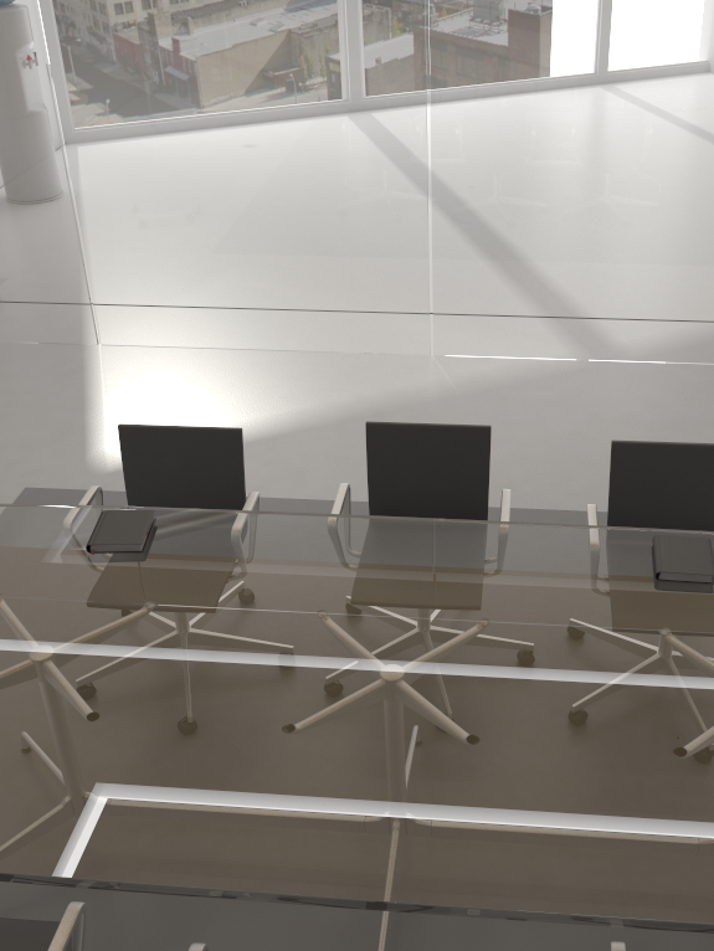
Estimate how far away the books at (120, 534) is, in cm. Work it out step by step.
Opposite edges: (92, 532), (152, 530)
Physical span ≈ 17.7 cm
Span in pixels = √((152 − 92)² + (532 − 530)²) = 60 px
Focal length ≈ 1100 px
Distance = focal length × physical span / span in pixels = 1100 × 17.7 / 60 = 324.5 cm
